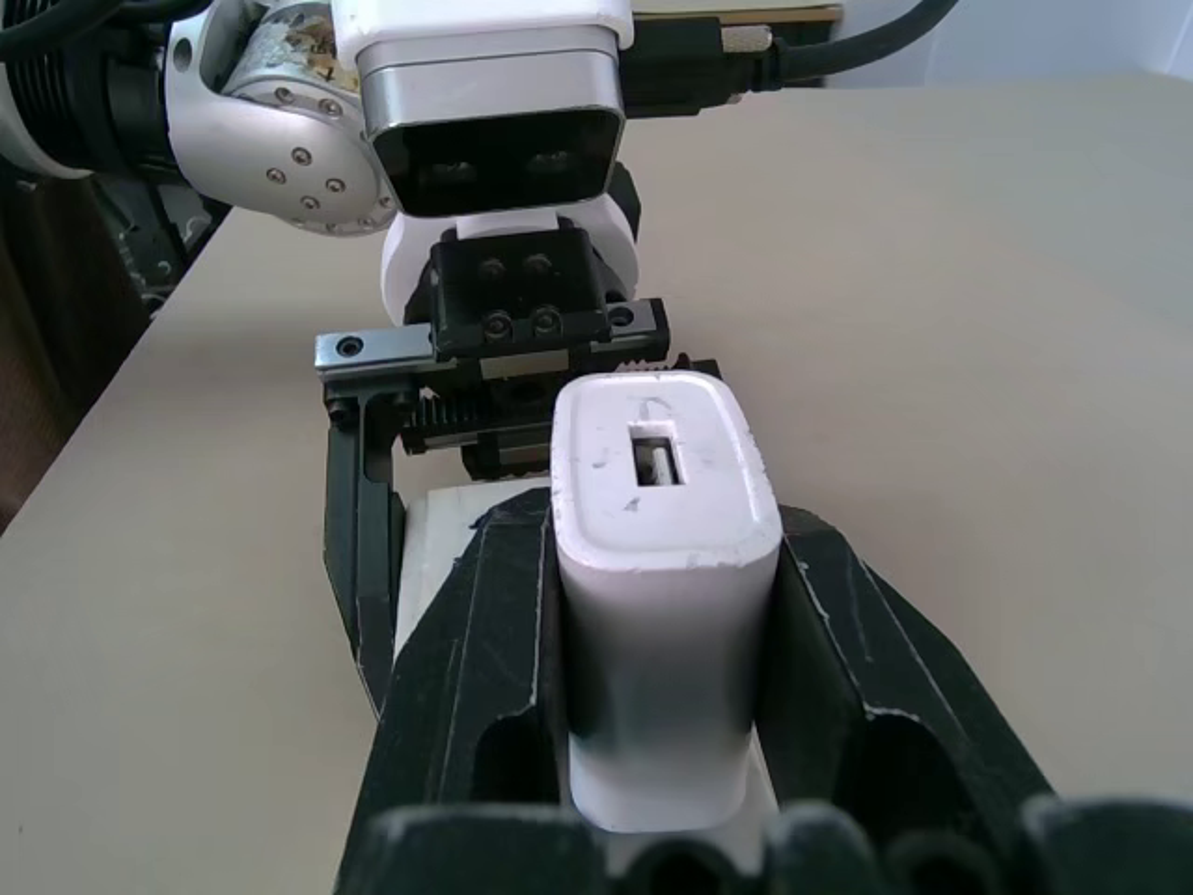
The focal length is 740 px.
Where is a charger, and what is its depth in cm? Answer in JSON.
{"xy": [655, 560], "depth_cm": 6.9}
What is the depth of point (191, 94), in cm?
19.9
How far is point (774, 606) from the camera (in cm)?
7.6
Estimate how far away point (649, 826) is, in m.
0.09
